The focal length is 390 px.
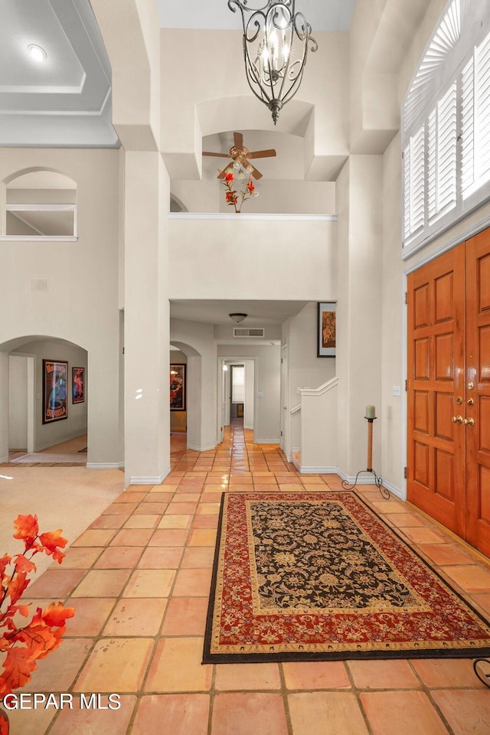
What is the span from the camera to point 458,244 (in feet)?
10.5

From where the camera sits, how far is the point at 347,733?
58.2 inches

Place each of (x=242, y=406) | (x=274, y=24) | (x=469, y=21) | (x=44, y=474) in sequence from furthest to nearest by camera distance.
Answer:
1. (x=242, y=406)
2. (x=44, y=474)
3. (x=469, y=21)
4. (x=274, y=24)

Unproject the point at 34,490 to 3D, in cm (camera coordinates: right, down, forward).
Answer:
(-274, 160, 503)

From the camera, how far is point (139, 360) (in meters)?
4.91

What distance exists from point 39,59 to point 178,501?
623 centimetres

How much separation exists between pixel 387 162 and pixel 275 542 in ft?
14.6

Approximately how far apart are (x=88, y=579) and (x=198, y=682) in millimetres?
1178

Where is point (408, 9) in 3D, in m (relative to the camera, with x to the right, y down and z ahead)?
(1.60, -3.51, 3.80)

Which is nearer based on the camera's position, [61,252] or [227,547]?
[227,547]

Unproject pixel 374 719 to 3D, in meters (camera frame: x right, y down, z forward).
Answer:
(0.51, 1.39, 1.53)

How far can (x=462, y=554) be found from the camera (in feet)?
9.45

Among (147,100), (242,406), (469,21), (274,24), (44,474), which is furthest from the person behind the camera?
(242,406)

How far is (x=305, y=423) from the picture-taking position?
209 inches

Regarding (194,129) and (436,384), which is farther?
(194,129)

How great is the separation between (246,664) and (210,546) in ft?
4.18

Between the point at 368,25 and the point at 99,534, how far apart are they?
5909 millimetres

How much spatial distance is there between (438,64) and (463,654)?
4.51 m

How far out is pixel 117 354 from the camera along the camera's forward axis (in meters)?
6.41

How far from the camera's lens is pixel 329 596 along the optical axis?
7.64 feet

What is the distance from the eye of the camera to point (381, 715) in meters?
1.55

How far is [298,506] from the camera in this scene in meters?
3.94

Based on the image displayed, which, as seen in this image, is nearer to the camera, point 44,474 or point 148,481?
point 148,481
